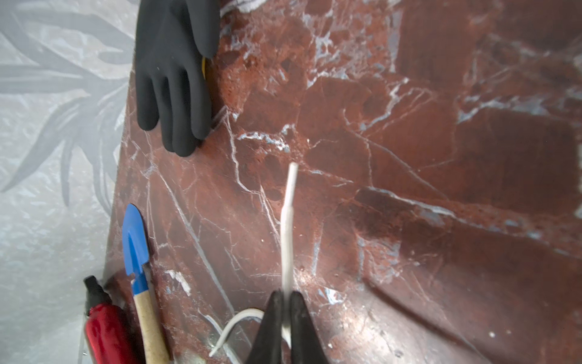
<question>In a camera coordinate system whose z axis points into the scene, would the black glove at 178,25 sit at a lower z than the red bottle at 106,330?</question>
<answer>Yes</answer>
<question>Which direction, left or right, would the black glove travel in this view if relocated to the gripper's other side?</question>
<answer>Right</answer>
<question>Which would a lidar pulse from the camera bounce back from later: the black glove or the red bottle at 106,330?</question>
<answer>The red bottle</answer>
